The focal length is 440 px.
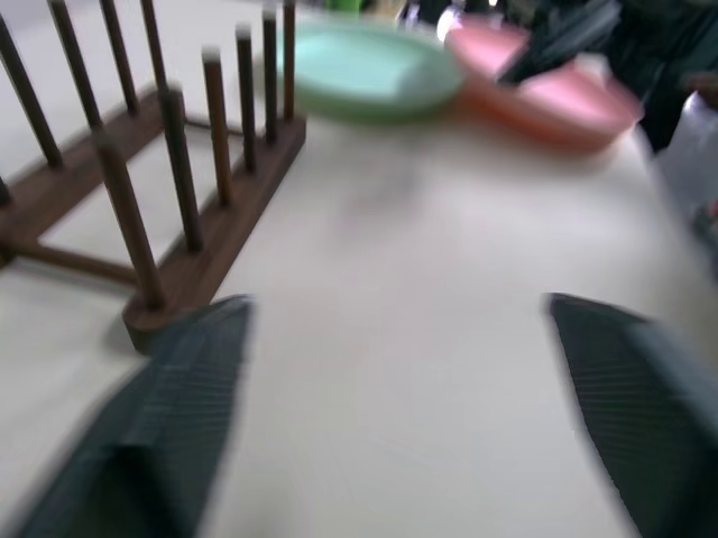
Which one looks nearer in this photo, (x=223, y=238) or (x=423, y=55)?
(x=223, y=238)

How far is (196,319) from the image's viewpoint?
0.081m

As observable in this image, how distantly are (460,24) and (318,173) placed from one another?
0.852 ft

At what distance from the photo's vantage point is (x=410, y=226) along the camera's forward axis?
0.272m

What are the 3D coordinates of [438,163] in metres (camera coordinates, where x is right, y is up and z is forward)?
(0.060, 0.082, 0.337)

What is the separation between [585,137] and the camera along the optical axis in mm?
365

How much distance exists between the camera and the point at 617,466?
0.252 feet

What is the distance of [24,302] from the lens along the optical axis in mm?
198

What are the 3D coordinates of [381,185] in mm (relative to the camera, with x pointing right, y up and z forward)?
(16, 59, 303)

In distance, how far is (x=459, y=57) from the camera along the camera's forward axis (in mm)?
369

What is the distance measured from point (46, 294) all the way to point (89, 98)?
12.3 cm

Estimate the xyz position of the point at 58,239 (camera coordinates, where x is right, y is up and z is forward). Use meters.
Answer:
(-0.155, 0.017, 0.228)

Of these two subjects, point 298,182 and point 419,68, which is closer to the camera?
point 298,182

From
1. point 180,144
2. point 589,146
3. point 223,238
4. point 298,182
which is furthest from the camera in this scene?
point 589,146

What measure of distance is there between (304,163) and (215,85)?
0.121m

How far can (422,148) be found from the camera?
350 millimetres

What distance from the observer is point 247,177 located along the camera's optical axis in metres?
0.261

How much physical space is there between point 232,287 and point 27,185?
124mm

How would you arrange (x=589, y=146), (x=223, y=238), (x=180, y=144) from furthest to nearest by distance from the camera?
(x=589, y=146)
(x=223, y=238)
(x=180, y=144)

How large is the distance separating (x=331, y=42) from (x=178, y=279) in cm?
38.5

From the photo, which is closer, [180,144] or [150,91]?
[180,144]

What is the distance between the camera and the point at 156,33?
0.978 ft
